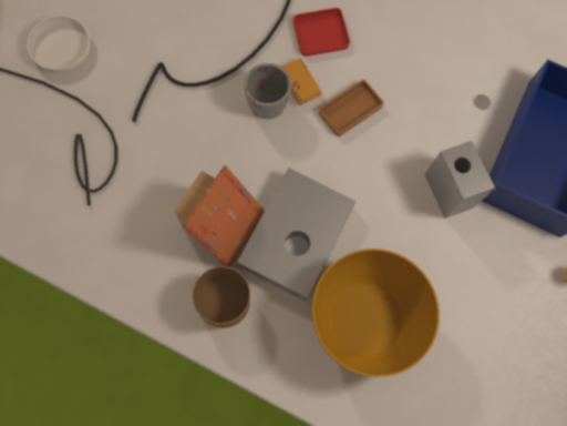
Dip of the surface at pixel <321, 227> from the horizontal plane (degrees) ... 0°
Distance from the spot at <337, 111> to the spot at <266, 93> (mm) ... 94 millimeters
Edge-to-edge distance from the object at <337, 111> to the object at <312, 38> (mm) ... 53 millimeters
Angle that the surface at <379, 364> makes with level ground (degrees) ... 61°
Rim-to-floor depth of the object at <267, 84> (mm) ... 47 millimeters
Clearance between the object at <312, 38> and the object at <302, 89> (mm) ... 10 millimeters
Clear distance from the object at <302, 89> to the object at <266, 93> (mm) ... 7 millimeters
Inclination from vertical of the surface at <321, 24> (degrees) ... 90°
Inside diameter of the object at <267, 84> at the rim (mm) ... 51 millimeters
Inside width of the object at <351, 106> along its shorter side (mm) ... 38 millimeters
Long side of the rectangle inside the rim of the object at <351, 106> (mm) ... 70 millimeters
